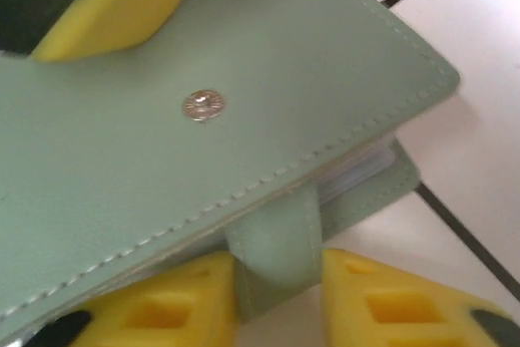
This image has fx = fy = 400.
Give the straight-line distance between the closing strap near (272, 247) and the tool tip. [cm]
1.4 centimetres
